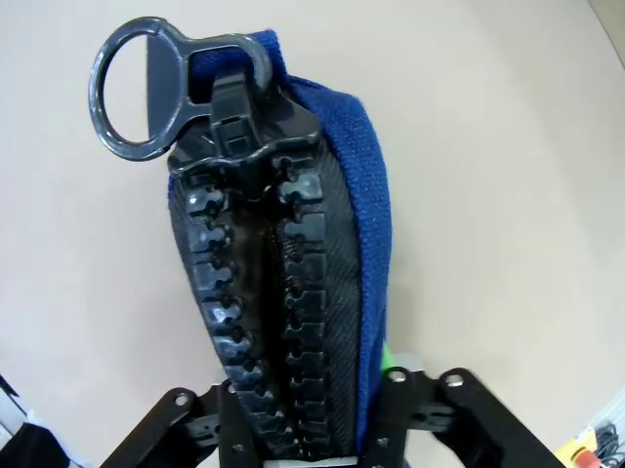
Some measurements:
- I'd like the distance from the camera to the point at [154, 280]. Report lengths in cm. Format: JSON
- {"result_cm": 17}
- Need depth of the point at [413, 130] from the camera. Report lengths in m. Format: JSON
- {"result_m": 0.16}
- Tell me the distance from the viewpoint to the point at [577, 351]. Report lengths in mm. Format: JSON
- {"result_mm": 200}
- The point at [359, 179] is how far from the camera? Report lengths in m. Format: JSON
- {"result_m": 0.08}
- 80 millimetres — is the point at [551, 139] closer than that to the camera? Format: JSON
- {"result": false}
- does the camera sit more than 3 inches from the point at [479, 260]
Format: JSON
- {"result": true}
